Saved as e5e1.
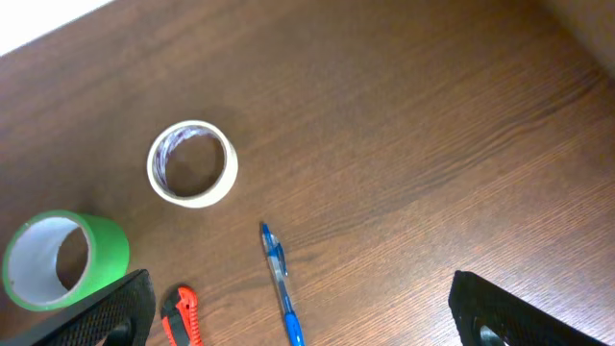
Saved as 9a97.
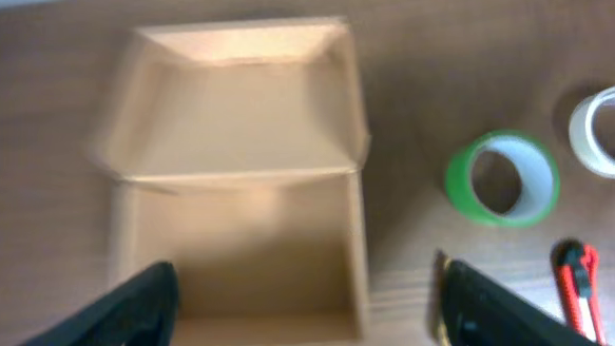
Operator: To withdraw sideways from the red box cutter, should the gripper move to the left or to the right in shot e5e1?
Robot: right
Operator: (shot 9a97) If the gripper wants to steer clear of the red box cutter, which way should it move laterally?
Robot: left
